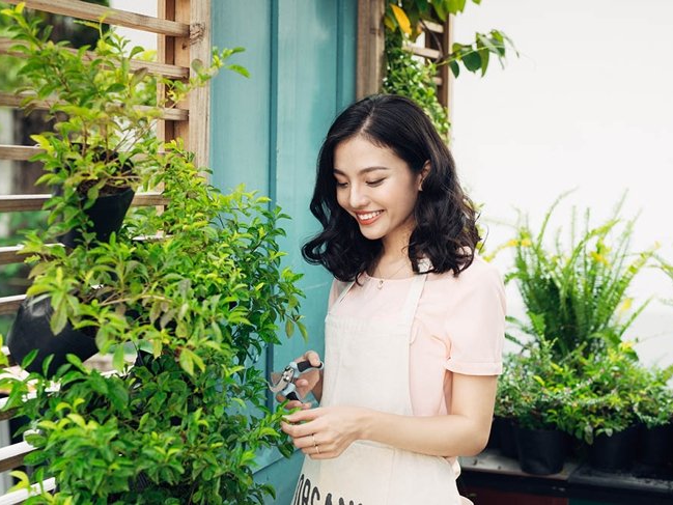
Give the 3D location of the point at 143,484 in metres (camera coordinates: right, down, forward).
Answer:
(-0.35, 0.43, 1.67)

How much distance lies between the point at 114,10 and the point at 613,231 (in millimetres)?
2847

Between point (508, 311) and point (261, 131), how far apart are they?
405cm

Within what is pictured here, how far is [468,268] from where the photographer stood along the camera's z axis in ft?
6.38

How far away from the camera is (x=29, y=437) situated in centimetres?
142

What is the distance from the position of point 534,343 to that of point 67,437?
9.50 feet

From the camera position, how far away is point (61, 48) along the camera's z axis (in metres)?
1.45

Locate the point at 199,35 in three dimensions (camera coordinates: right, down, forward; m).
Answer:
(-0.33, -0.52, 2.19)

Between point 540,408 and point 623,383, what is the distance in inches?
14.1

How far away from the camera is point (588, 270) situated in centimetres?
395

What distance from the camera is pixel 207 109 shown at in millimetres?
2240

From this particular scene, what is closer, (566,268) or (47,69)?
(47,69)

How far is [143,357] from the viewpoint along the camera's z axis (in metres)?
1.64

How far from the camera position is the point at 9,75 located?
7901 millimetres

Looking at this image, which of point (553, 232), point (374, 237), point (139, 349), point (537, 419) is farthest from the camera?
point (553, 232)

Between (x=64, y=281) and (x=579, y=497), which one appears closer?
(x=64, y=281)

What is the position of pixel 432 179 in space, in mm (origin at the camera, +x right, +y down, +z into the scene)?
(210, -158, 1980)

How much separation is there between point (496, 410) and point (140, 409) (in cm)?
226

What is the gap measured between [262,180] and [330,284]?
616mm

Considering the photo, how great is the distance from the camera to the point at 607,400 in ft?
11.3

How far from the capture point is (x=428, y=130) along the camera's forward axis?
2.00 metres

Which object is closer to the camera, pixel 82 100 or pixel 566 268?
pixel 82 100

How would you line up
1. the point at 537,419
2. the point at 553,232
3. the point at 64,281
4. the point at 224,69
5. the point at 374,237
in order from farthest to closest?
the point at 553,232 → the point at 537,419 → the point at 224,69 → the point at 374,237 → the point at 64,281
